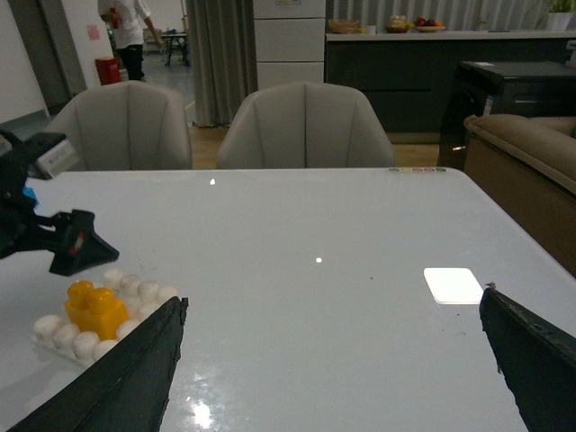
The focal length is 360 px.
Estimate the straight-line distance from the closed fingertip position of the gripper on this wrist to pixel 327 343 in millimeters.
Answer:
344

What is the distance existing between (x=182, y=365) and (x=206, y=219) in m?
0.338

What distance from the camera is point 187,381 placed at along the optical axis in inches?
14.75

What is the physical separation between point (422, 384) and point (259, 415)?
0.559 feet

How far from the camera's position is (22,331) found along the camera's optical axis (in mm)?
429

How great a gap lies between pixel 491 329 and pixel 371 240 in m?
0.527

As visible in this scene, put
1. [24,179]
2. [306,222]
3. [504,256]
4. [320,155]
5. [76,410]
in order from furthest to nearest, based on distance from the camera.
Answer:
1. [320,155]
2. [306,222]
3. [504,256]
4. [24,179]
5. [76,410]

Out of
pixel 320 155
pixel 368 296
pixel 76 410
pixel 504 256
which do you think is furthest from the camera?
pixel 320 155

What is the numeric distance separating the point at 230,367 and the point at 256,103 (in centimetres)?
75.8

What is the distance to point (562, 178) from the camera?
1155 mm

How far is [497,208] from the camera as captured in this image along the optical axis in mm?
716

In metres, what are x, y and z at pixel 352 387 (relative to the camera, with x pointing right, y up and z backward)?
(0.066, -0.173, -0.369)

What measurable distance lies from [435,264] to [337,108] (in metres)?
0.581

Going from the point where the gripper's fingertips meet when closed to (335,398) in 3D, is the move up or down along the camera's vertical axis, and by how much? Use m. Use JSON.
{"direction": "down", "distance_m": 0.156}

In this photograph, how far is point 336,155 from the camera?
1.002 meters

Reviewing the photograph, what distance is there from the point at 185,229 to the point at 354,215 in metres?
0.316

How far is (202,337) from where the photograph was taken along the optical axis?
42.6cm

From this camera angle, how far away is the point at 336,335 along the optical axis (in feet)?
1.413

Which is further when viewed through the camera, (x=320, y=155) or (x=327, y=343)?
(x=320, y=155)

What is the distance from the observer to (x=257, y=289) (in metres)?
0.505

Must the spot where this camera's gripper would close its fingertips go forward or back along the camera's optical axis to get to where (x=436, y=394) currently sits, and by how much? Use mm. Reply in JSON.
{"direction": "forward", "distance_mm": 260}

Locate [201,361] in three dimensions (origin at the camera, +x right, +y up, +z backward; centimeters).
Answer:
(-9.7, -15.6, -39.6)

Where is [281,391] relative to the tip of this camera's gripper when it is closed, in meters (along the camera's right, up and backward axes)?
(-0.015, -0.153, -0.265)

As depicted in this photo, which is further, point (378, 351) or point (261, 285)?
point (261, 285)

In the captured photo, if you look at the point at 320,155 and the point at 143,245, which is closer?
the point at 143,245

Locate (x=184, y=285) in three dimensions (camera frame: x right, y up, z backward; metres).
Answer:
(-0.148, -0.093, -0.512)

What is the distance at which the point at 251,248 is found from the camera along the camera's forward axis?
23.39 inches
